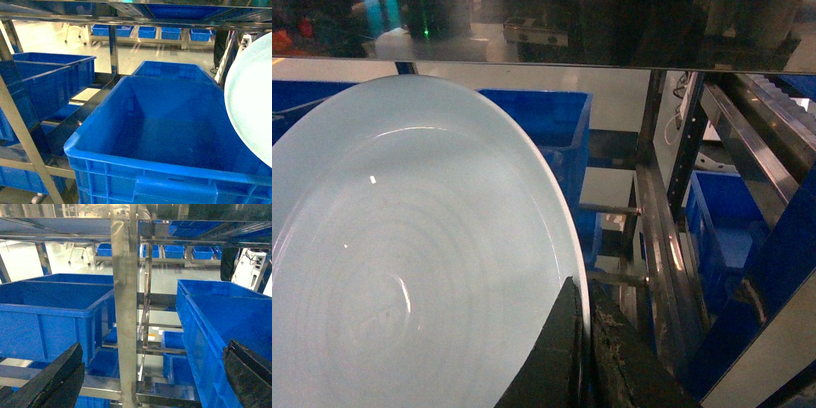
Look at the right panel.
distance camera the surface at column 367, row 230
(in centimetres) Maybe 15 cm.
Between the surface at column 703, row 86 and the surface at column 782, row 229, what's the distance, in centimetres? They're about 73 cm apart.
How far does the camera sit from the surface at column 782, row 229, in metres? I'd say 0.18 m.
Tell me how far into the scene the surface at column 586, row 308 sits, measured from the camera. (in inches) 3 in or so.
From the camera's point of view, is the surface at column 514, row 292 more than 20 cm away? No.
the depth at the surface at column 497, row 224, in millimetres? Depth: 122 mm.
